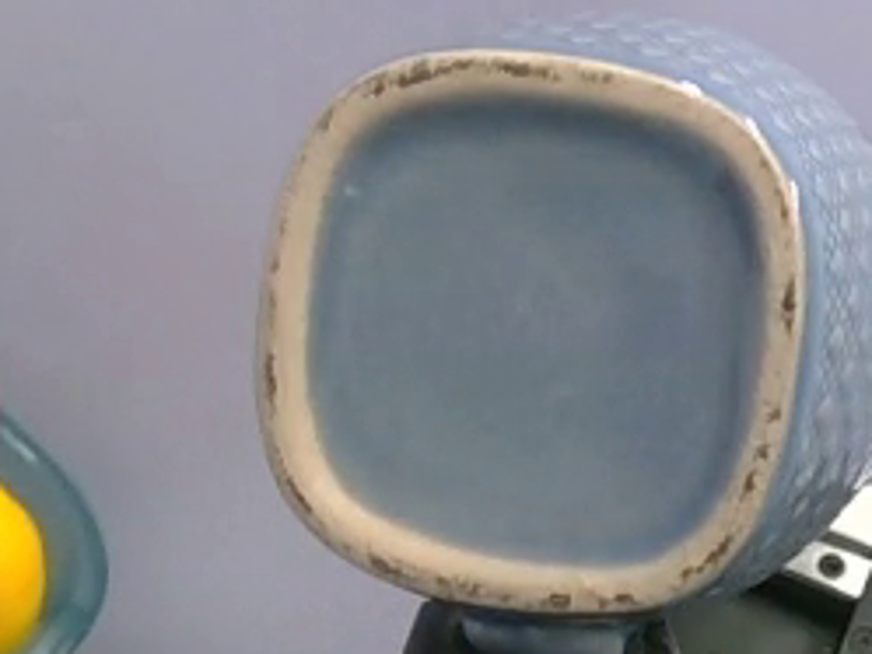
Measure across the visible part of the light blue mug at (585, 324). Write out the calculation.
True span ≈ 4.6 cm
Opposite edges: (509, 35), (661, 610)
Span in the image = √((661 - 509)² + (610 - 35)²) = 595 px
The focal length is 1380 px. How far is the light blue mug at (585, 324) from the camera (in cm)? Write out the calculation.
Depth = focal length · true span / span in the image = 1380 · 4.6 / 595 = 10.7 cm
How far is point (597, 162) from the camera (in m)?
0.10
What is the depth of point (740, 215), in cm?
10.3
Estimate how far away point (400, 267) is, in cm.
11.0
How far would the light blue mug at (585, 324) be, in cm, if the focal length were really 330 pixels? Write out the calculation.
Depth = focal length · true span / span in the image = 330 · 4.6 / 595 = 2.6 cm
